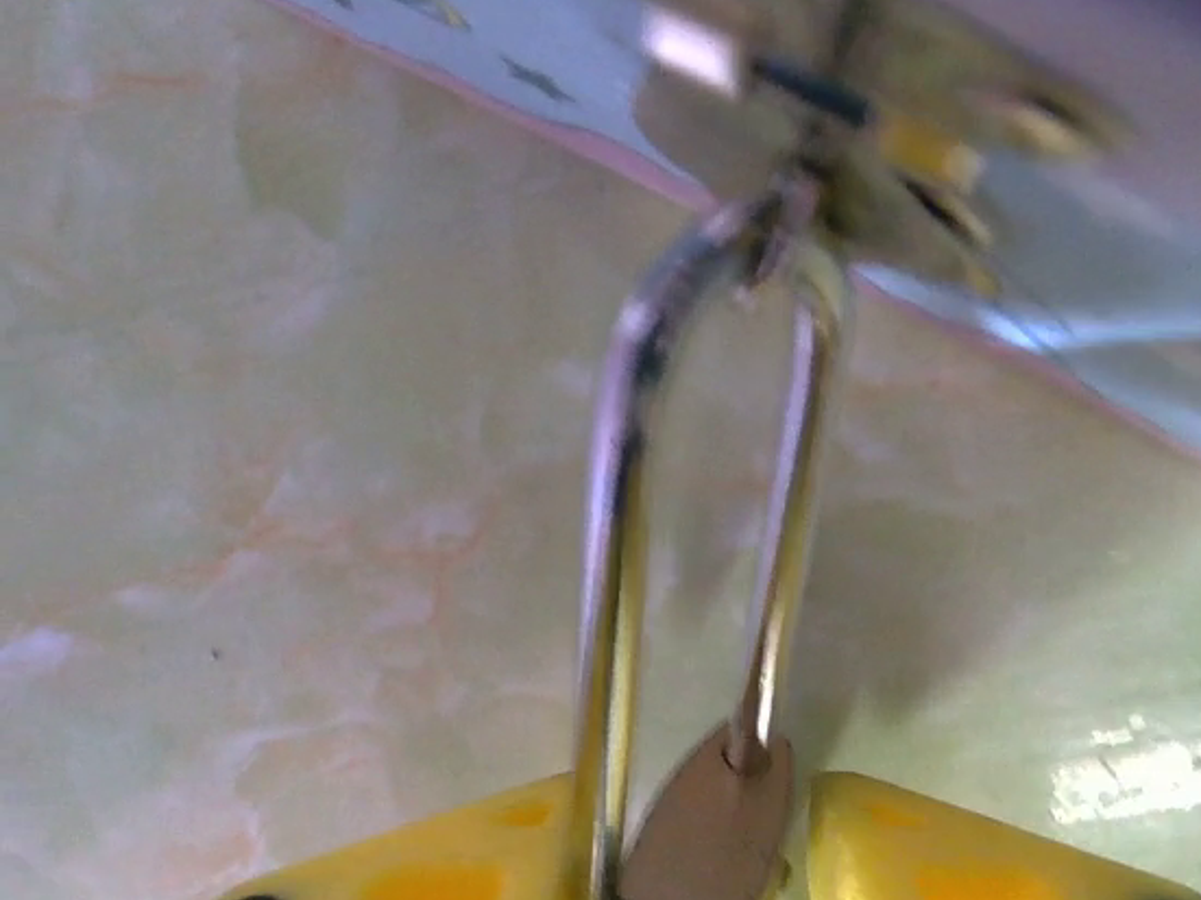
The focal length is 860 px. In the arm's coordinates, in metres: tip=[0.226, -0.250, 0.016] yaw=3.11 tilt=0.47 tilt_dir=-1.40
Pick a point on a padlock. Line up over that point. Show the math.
Padlock: pixel (707, 835)
Going straight down, the gripper lands at: (707, 761)
Error right in the image ≈ 0.001 m
Error up in the image ≈ -0.003 m
Image right, in the arm's axes = (cos(yaw), sin(yaw)) = (cos(3.11), sin(3.11)) = (-1.000, 0.032)
Image up, in the arm's axes = (-sin(yaw), cos(yaw)) = (-0.032, -1.000)
Move = error right · image right + error up · image up = 0.001 · (-1.000, 0.032) + (-0.003) · (-0.032, -1.000) = (-0.001, 0.003) m
Target = tip + move = (0.226, -0.250) + (-0.001, 0.003) = (0.225, -0.247) m
Distance to move = √((-0.001)² + 0.003²) = 0.003 m
Lined up before moving (within 0.02 m)? 0.003 < 0.02, so yes
